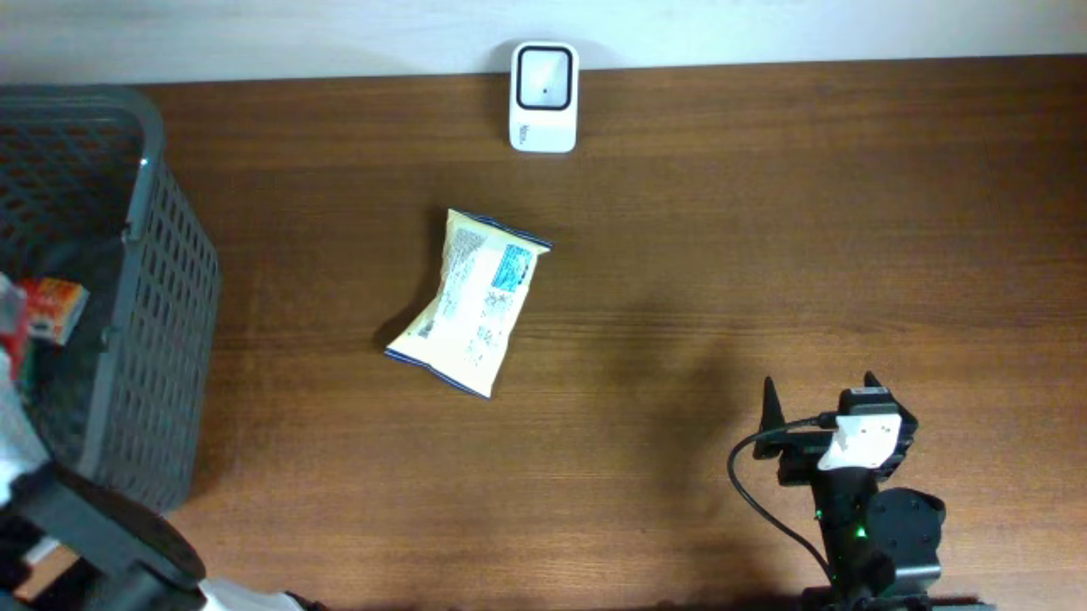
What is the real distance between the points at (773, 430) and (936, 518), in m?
0.158
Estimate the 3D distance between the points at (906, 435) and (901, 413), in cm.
2.3
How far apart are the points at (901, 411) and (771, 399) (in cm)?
11.5
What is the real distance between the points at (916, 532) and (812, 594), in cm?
15.7
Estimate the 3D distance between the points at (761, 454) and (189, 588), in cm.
49.8
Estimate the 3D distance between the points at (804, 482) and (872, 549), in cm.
14.4
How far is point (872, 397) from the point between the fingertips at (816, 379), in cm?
5.6
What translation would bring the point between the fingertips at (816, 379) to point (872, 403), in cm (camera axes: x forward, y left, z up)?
-1.2, -5.1, -2.2
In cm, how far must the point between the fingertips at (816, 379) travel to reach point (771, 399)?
6.3
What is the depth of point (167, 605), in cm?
47.4
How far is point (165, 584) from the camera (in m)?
0.464
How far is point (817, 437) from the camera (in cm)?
70.7
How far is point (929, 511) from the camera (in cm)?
59.7
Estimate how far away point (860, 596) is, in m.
0.624
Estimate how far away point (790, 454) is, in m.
0.703
